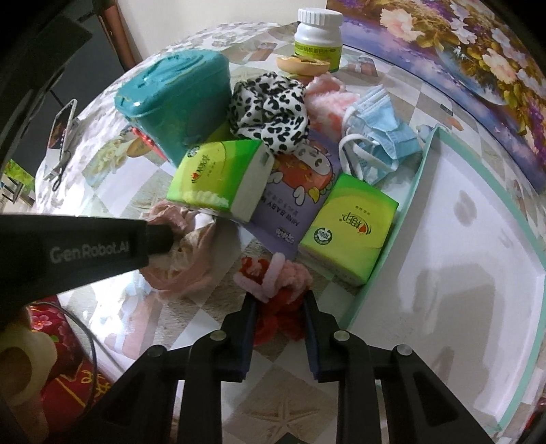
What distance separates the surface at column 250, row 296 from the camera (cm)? 10.6 cm
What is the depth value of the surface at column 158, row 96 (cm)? 8.6 cm
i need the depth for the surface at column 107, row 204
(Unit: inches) 6.3 in
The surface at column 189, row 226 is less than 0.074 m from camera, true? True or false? false
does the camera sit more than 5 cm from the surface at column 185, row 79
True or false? true
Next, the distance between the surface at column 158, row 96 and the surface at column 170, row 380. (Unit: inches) 5.6 in
